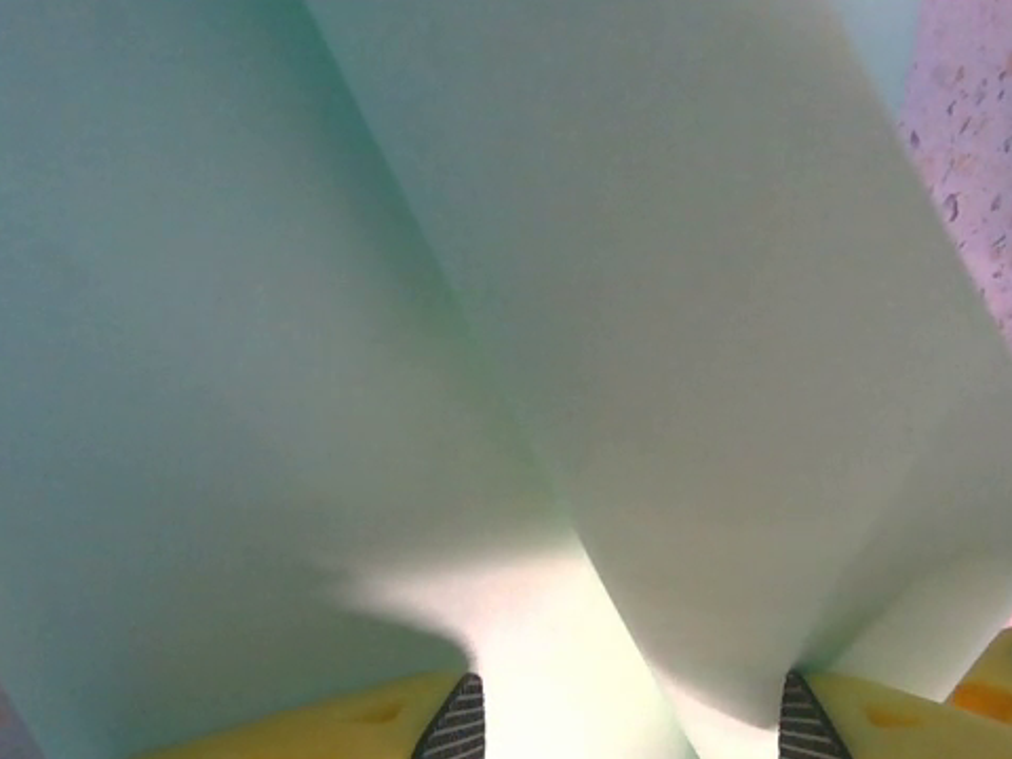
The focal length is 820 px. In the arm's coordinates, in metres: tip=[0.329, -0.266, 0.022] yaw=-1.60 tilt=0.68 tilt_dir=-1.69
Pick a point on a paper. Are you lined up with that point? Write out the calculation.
Paper: at (639, 323)
Where the gripper would land if lowered vertically: (570, 647)
Gap right in the picture ≈ 0.005 m
Gap up in the picture ≈ 0.045 m
Picture right, in the arm's axes = (cos(yaw), sin(yaw)) = (cos(-1.60), sin(-1.60)) = (-0.029, -1.000)
Picture up, in the arm's axes = (-sin(yaw), cos(yaw)) = (1.000, -0.029)
Move = gap right · picture right + gap up · picture up = 0.005 · (-0.029, -1.000) + 0.045 · (1.000, -0.029) = (0.045, -0.006) m
Target = tip + move = (0.329, -0.266) + (0.045, -0.006) = (0.374, -0.272) m
Distance to move = √(0.045² + (-0.006)²) = 0.045 m
Lined up (within 0.02 m)? 0.045 ≥ 0.02, so no
